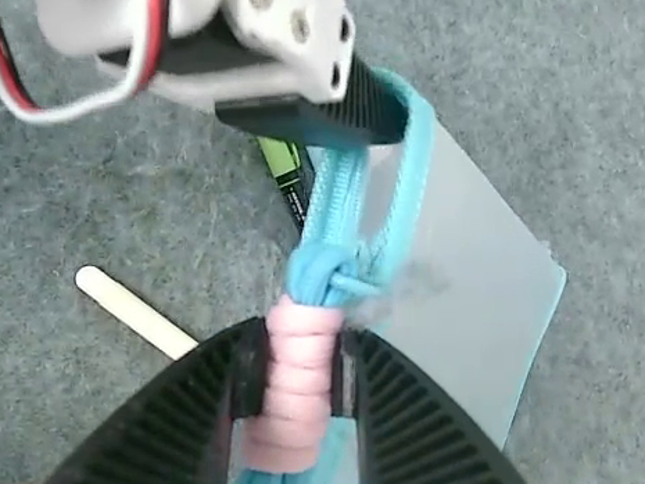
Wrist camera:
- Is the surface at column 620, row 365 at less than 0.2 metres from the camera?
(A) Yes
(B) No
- (B) No
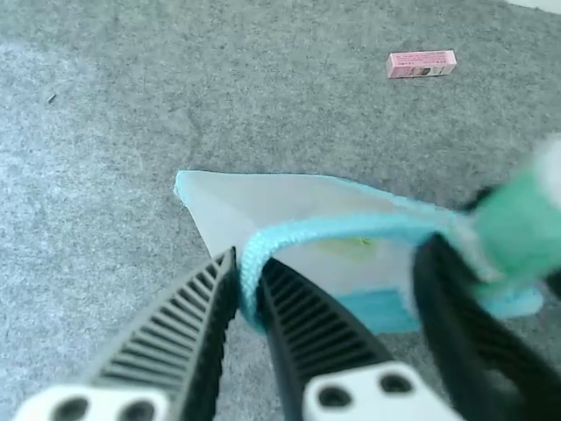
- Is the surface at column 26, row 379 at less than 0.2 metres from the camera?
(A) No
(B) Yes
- (A) No
